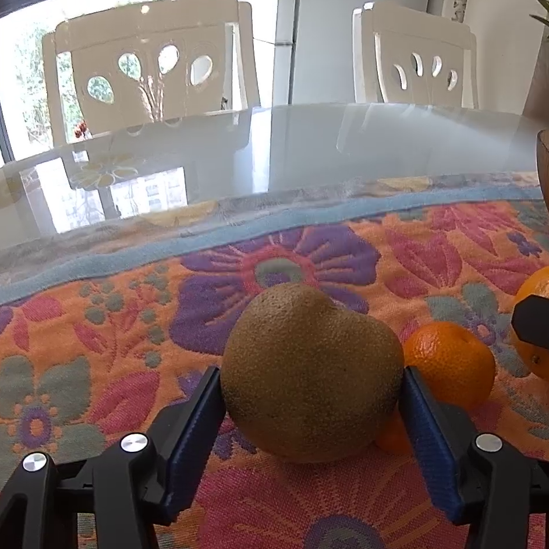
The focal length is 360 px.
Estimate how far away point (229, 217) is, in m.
0.24
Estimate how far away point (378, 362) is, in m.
0.11
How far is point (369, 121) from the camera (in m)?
0.43
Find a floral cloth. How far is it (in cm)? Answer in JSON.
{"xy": [78, 366], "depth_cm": 13.7}
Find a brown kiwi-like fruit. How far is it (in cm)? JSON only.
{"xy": [311, 378], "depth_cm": 9.9}
